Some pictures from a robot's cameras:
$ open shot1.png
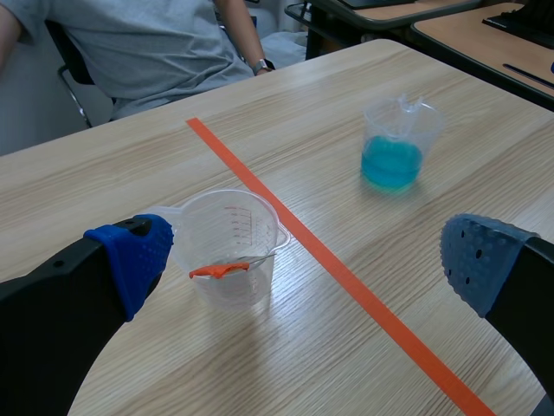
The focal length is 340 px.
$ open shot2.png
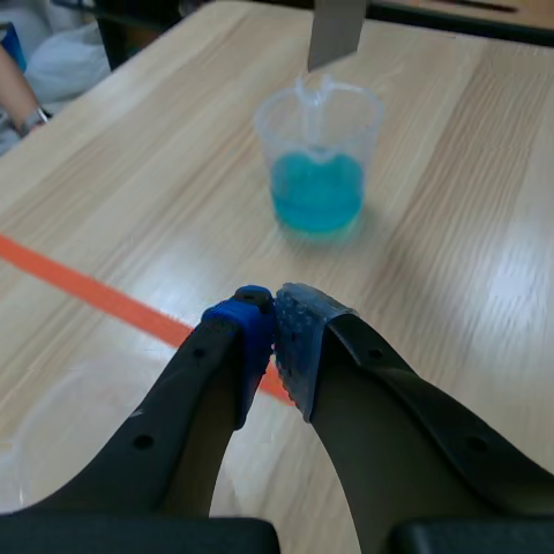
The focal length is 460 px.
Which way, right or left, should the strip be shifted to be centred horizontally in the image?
Right.
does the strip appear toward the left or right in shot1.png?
Right.
